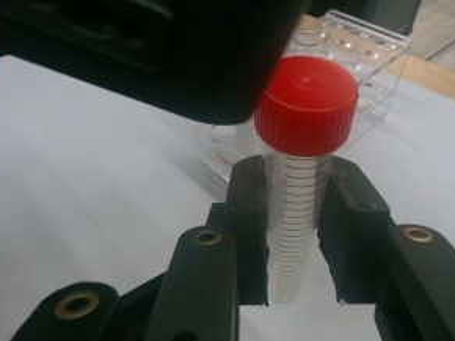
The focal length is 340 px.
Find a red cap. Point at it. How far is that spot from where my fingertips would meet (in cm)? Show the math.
Where the fingertips would meet: at (294, 208), depth ≈ 11.2 cm
Red cap: at (303, 113), depth ≈ 5.7 cm
Forward = object depth - fingertip depth = 5.7 - 11.2 = -5.5 cm
Right of the fingertips ≈ -0.3 cm
Down from the fingertips ≈ -1.9 cm
Distance = √(forward² + right² + down²) = √((-5.5)² + (-0.3)² + (-1.9)²) = 5.8 cm
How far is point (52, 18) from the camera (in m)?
0.04
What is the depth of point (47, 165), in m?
0.26
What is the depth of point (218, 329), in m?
0.05
